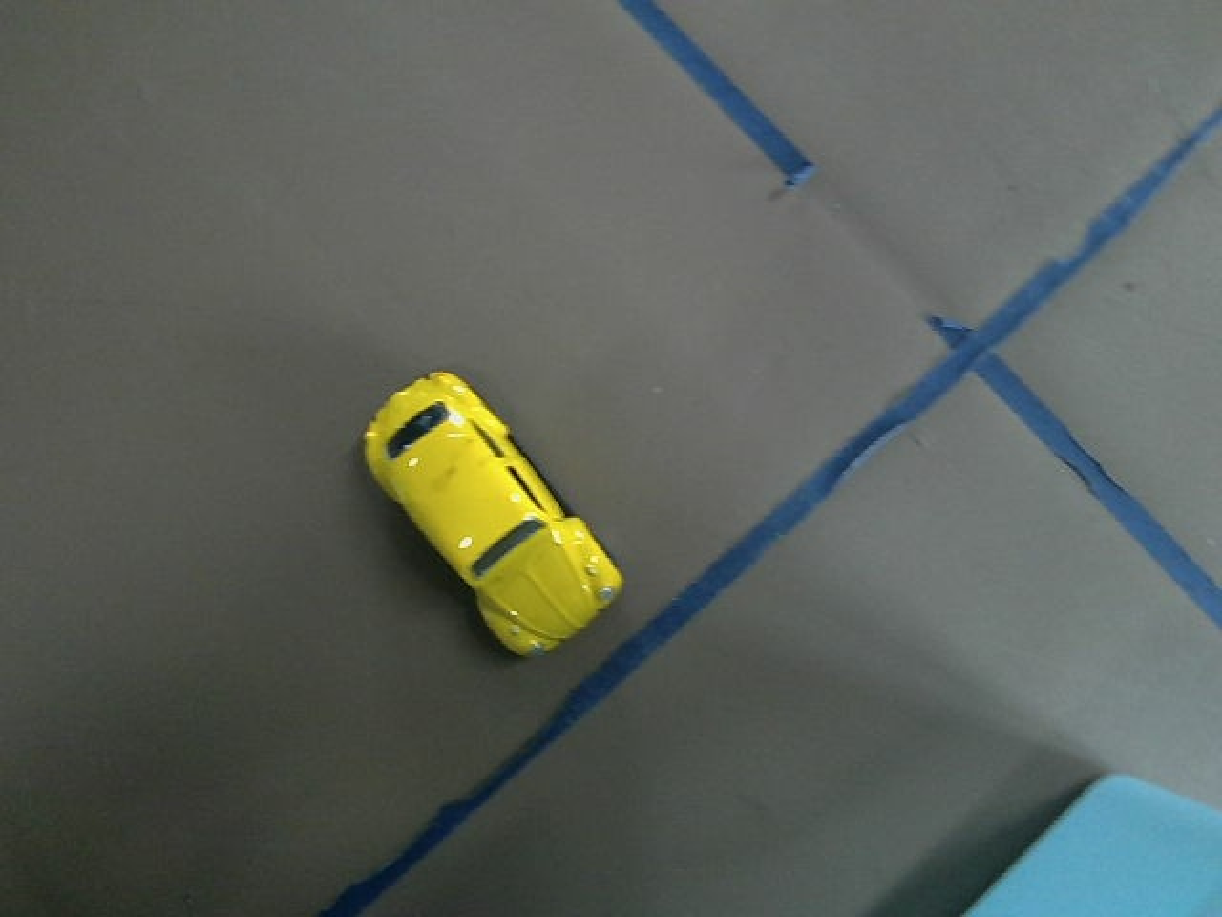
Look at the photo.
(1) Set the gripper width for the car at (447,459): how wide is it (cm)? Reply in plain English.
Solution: I'd say 4.4 cm.
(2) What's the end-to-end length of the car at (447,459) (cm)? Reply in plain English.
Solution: About 10.6 cm.
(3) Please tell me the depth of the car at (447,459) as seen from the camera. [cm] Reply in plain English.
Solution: 29.9 cm from the camera.
